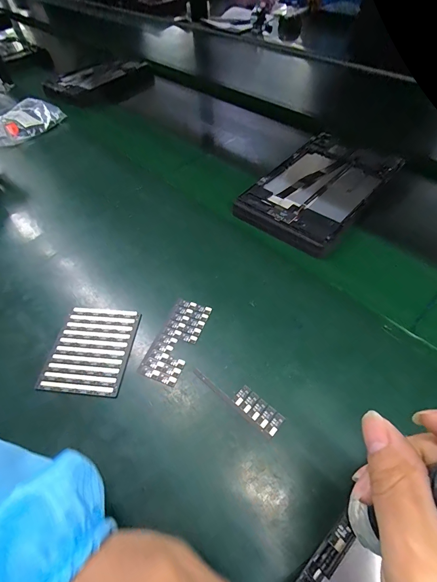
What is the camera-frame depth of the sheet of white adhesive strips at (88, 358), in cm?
34.4
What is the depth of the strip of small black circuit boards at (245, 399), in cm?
30.6
